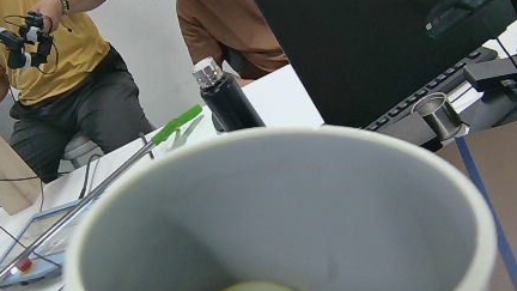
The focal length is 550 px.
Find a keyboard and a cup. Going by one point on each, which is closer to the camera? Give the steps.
Keyboard: pixel (456, 79), depth: about 92.8 cm
Cup: pixel (356, 218), depth: about 14.2 cm
Depths: 14.2 < 92.8
Closer: cup
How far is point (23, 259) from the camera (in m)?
1.196
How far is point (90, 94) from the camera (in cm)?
186.9
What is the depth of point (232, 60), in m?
1.850
